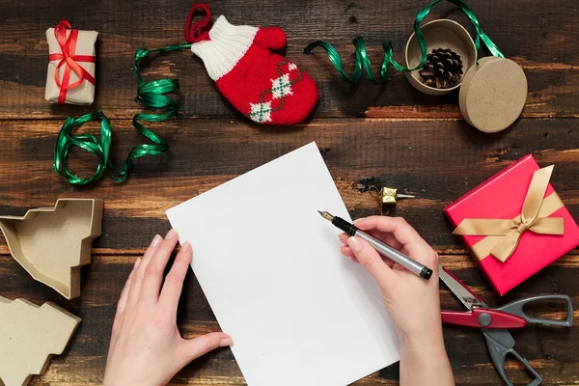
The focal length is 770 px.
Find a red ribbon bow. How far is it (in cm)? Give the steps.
Pixel: (68, 60)
Edge pixels: (64, 101), (65, 20)
Size in the image = √((65 - 64)² + (101 - 20)²) = 81 px
Physical size ≈ 9.9 cm
Distance = focal length · physical size / size in the image = 770 · 9.9 / 81 = 94.1 cm
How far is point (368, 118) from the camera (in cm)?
96.6
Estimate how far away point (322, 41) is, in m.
0.966
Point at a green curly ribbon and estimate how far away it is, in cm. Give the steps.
Pixel: (103, 144)
Edge pixels: (64, 177), (190, 45)
Size in the image = √((190 - 64)² + (177 - 45)²) = 182 px
Physical size ≈ 22.4 cm
Distance = focal length · physical size / size in the image = 770 · 22.4 / 182 = 94.8 cm
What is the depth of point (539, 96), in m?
0.965
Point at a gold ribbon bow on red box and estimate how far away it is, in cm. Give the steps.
Pixel: (519, 224)
Edge pixels: (472, 249), (558, 196)
Size in the image = √((558 - 472)² + (249 - 196)²) = 101 px
Physical size ≈ 12.2 cm
Distance = focal length · physical size / size in the image = 770 · 12.2 / 101 = 93.0 cm
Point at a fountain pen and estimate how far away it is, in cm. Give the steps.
Pixel: (379, 246)
Edge pixels: (317, 210), (431, 275)
Size in the image = √((431 - 317)² + (275 - 210)²) = 131 px
Physical size ≈ 15.0 cm
Distance = focal length · physical size / size in the image = 770 · 15.0 / 131 = 88.2 cm
